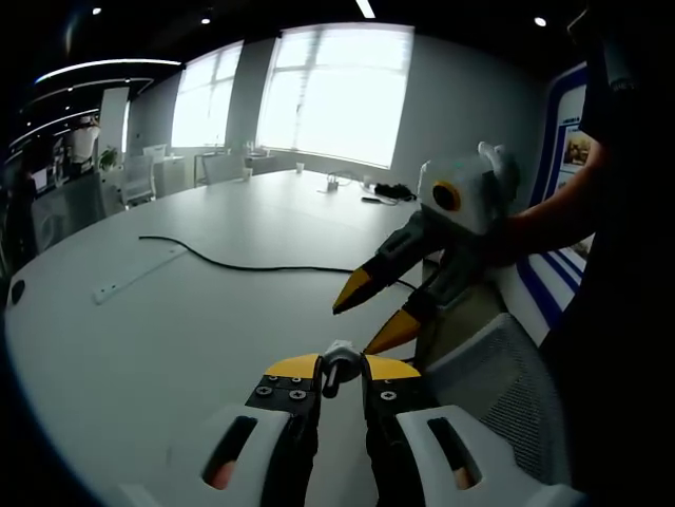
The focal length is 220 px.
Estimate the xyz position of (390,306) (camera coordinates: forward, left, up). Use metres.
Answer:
(0.452, -0.105, -0.106)

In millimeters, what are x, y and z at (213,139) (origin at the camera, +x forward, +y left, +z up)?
(2873, 2089, 1909)

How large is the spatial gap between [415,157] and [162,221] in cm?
222.2

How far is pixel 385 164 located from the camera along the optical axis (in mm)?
2291

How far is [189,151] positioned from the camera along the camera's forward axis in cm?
305.5

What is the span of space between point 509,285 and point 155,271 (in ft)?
8.414

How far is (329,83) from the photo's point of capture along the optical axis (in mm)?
2089

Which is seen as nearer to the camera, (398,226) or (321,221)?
(321,221)

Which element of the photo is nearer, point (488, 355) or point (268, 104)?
point (488, 355)

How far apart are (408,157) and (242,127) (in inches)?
93.86

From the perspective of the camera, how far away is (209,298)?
37.0 cm

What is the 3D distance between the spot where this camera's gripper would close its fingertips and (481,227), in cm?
13.7

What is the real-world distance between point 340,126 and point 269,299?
2.458 m

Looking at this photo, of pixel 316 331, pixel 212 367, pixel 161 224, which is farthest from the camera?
pixel 161 224

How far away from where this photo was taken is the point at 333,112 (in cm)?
223.3

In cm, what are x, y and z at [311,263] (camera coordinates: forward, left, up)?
(55.5, 7.2, -1.8)

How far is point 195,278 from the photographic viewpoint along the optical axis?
16.09 inches

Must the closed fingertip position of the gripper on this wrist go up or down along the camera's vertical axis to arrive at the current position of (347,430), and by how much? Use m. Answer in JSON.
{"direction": "down", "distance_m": 0.157}

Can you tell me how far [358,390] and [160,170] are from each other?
3.737m

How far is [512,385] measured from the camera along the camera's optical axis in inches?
6.42

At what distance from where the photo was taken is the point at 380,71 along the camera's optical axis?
1832 mm

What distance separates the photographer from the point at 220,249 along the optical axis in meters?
0.530

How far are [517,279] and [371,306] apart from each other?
2.026 meters

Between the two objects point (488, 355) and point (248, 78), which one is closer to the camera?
point (488, 355)

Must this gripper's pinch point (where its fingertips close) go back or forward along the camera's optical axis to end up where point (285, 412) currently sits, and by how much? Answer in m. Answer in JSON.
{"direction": "back", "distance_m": 0.054}

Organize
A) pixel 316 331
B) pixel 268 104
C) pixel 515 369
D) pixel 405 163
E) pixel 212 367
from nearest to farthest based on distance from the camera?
pixel 515 369 → pixel 212 367 → pixel 316 331 → pixel 405 163 → pixel 268 104

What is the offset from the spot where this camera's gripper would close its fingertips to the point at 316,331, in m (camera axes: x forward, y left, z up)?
(0.246, 0.044, -0.068)
